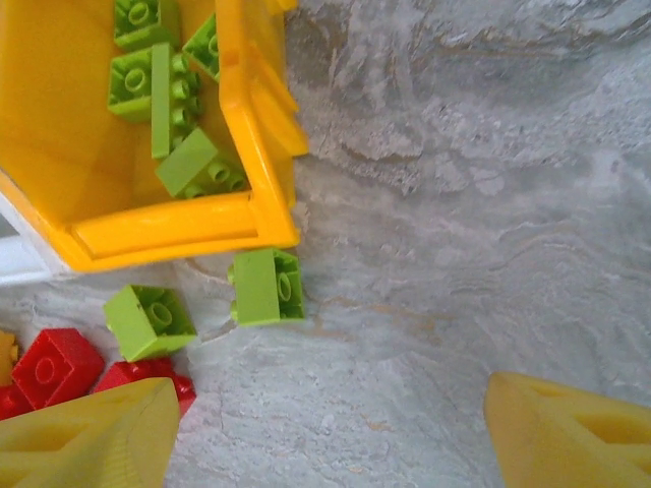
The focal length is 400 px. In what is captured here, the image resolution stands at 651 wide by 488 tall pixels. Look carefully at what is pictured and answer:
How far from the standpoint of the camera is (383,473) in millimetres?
170

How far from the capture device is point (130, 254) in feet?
0.613

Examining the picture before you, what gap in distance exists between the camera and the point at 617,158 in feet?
0.543

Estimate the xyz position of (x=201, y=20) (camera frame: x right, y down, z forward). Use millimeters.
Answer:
(-76, -137, 240)

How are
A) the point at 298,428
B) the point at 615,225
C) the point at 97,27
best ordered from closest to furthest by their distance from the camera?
1. the point at 615,225
2. the point at 298,428
3. the point at 97,27

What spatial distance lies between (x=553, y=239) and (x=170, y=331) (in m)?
0.183

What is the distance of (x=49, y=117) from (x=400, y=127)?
167 mm

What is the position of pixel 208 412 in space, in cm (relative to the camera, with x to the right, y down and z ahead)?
(-6.0, 8.4, 19.8)

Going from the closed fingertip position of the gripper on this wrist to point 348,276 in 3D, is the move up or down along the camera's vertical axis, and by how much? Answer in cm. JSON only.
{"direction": "up", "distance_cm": 2.0}

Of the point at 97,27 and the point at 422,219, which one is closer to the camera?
the point at 422,219

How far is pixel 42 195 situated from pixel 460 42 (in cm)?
21.0

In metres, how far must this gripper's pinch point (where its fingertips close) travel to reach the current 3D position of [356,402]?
0.093

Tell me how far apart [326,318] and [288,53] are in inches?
5.86

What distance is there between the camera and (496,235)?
17.4 cm

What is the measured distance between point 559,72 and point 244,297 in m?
0.173

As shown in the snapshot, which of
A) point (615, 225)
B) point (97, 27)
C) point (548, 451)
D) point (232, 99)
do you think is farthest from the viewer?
point (97, 27)

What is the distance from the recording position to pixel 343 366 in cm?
18.3

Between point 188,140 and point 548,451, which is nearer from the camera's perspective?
point 548,451

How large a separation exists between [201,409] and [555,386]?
0.171 meters

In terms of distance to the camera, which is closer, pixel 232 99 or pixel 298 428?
pixel 232 99

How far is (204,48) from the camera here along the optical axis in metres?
0.210

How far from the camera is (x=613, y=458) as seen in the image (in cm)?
5.6

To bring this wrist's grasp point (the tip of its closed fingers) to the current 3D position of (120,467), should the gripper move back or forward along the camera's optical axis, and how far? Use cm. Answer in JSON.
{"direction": "back", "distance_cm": 2.3}

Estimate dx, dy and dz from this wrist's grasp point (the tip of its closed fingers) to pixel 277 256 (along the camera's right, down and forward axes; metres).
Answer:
(-0.023, -0.030, 0.084)

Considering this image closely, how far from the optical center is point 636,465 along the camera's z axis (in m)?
0.056

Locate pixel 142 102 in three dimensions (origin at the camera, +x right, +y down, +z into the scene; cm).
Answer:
(-10.0, -7.8, 21.5)

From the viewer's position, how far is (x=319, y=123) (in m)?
0.209
